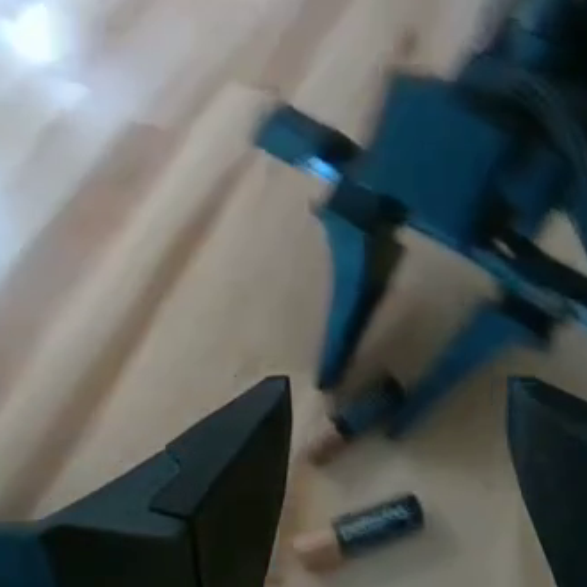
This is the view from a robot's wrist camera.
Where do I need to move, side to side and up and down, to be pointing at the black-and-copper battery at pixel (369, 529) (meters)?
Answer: left by 0.005 m, down by 0.103 m
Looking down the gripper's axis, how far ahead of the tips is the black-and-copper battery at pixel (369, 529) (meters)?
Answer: around 0.084 m
